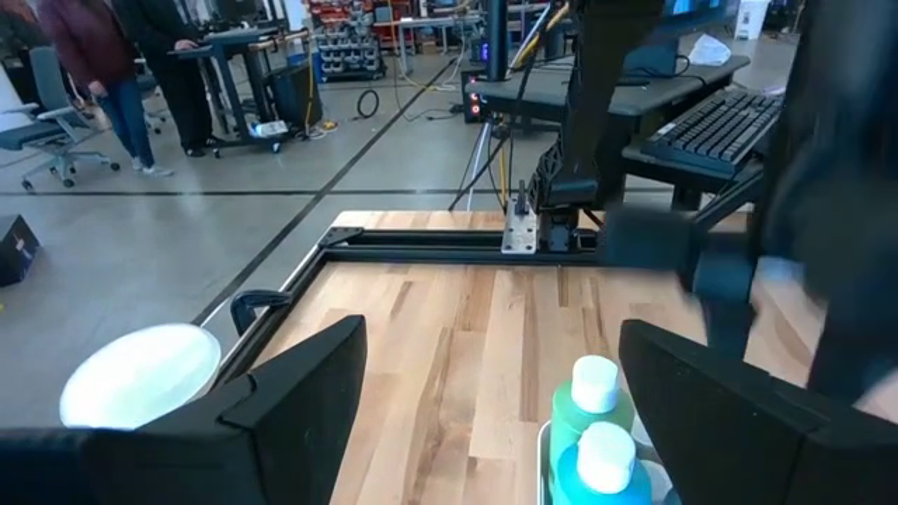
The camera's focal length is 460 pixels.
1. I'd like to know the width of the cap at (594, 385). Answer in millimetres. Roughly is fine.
It's about 25 mm across.
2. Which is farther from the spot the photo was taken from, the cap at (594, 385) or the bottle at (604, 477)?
I think the cap.
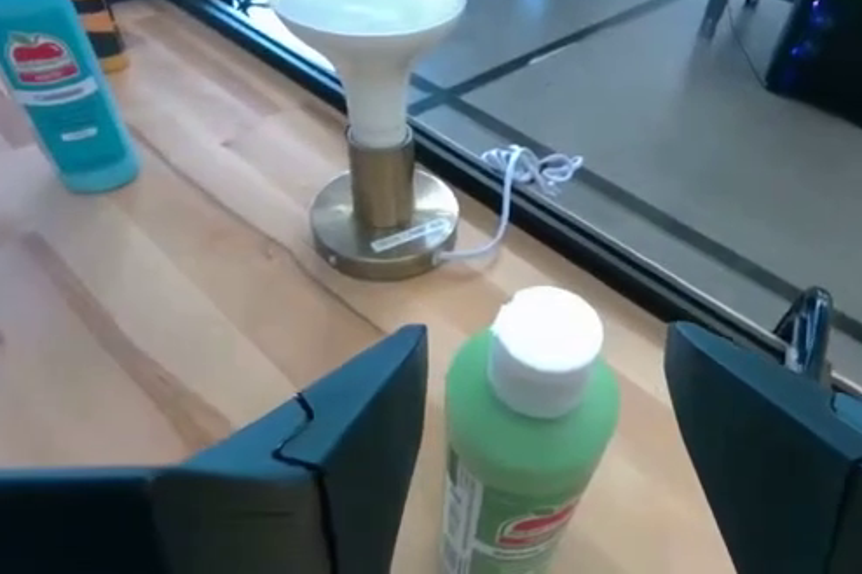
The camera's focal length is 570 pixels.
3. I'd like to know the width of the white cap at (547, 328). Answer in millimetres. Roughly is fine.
It's about 25 mm across.
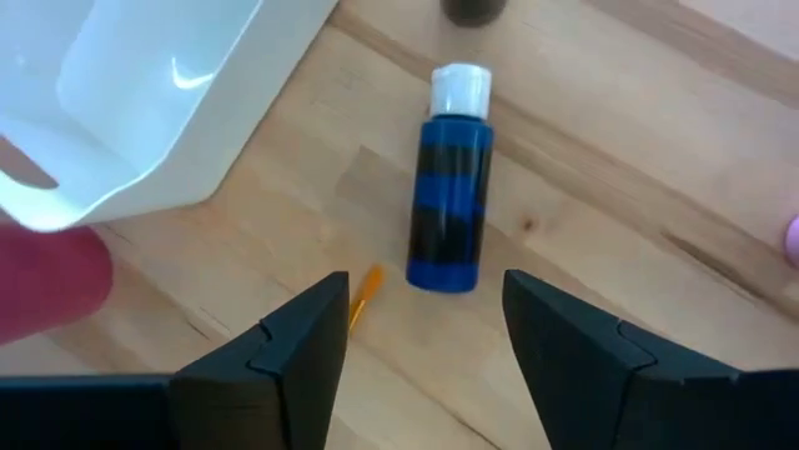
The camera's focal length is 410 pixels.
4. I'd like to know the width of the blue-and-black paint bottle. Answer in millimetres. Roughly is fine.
It's about 31 mm across.
